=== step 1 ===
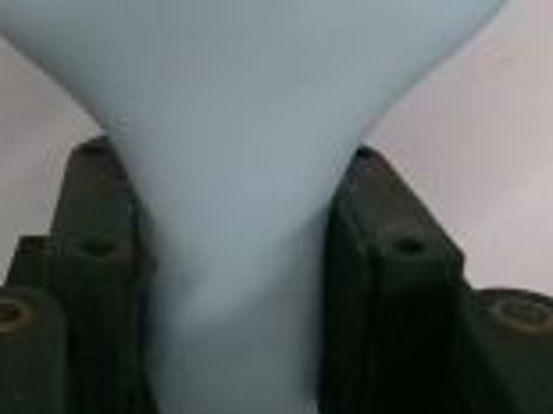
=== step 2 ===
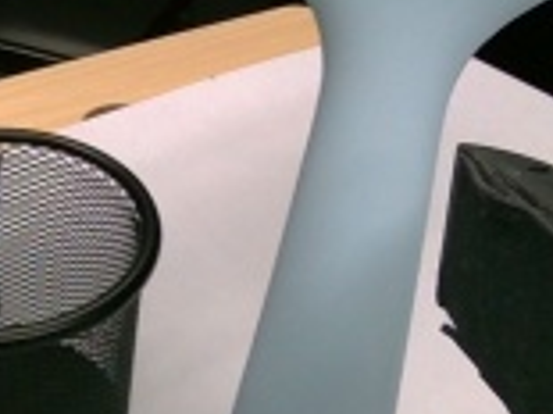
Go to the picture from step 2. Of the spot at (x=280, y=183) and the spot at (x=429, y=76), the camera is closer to the spot at (x=429, y=76).
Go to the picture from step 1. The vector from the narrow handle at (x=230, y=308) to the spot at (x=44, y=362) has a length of 2.6 centimeters.
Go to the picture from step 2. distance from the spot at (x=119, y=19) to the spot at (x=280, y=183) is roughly 69.2 centimeters
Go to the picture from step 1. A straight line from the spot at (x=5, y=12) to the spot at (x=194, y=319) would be 3.8 centimeters long.
